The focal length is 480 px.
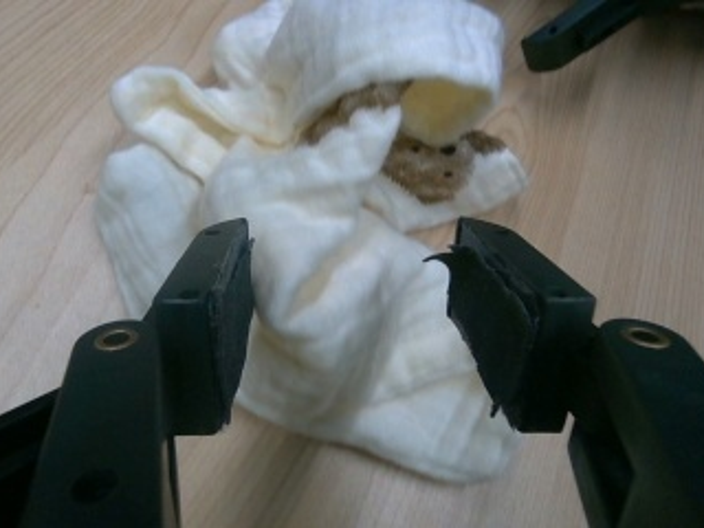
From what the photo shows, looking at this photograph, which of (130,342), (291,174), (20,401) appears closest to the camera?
(130,342)

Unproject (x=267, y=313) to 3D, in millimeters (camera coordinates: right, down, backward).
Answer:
(-17, 10, -92)

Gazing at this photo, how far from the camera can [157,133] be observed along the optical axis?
137 millimetres

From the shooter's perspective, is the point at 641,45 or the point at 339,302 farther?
the point at 641,45

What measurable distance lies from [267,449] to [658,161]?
208 mm

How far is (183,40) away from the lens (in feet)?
0.61

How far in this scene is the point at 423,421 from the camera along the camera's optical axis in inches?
5.17

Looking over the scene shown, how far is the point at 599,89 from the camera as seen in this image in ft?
0.77

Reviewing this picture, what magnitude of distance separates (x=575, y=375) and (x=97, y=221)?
135 millimetres

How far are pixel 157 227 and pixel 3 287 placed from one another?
1.91 inches

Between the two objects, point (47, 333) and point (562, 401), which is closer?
point (562, 401)

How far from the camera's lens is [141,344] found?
0.07 metres

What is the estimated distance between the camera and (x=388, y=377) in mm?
128

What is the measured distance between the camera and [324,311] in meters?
0.10

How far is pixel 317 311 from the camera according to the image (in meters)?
0.09

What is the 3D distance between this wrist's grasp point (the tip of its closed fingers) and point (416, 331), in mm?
22

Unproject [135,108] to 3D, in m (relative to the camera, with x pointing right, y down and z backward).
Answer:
(-0.065, -0.046, -0.137)

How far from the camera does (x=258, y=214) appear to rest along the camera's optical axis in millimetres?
97

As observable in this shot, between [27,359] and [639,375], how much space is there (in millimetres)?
138

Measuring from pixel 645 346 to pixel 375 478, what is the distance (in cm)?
8.6

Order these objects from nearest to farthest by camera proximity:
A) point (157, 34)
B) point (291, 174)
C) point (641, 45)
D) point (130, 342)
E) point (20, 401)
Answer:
point (130, 342)
point (291, 174)
point (20, 401)
point (157, 34)
point (641, 45)

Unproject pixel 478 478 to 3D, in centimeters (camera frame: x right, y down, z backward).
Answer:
(3.6, 6.1, -13.8)

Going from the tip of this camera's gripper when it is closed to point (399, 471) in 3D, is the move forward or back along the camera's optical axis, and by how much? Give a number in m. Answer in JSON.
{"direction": "forward", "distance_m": 0.022}

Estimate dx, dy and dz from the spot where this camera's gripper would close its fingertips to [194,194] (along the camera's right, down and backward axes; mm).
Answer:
(-47, -22, -20)

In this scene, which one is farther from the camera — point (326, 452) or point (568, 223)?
point (568, 223)

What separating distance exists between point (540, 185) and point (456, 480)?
120 mm

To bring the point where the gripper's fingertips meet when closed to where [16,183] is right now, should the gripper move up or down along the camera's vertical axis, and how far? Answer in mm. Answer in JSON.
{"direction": "up", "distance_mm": 28}
